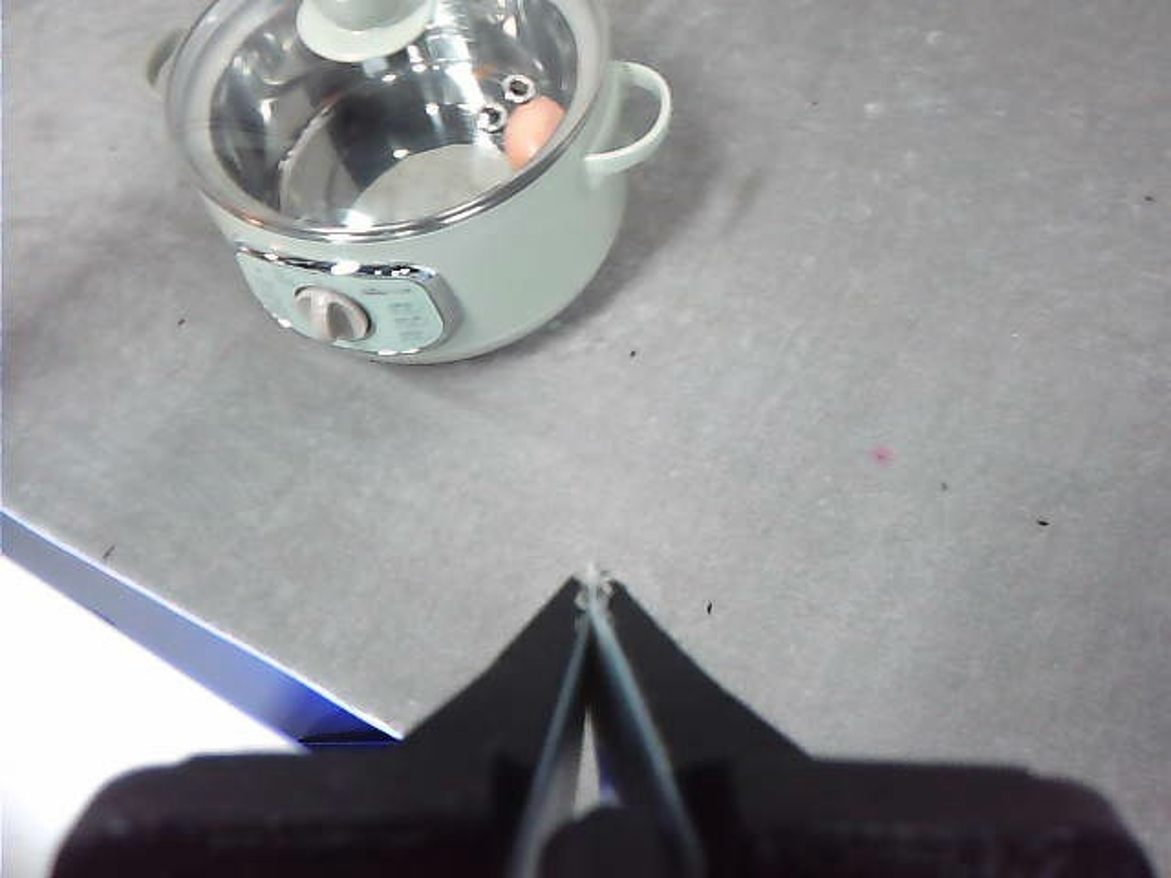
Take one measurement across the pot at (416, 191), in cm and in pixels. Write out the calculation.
Real size ~ 22.6 cm
Opposite edges: (194, 181), (624, 181)
Apparent size = 624 - 194 = 430 px
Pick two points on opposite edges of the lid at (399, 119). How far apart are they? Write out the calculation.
Real size ~ 21.9 cm
Opposite edges: (169, 119), (582, 119)
Apparent size = 582 - 169 = 413 px
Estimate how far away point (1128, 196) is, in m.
0.53
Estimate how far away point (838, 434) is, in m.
0.48
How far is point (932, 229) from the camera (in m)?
0.53
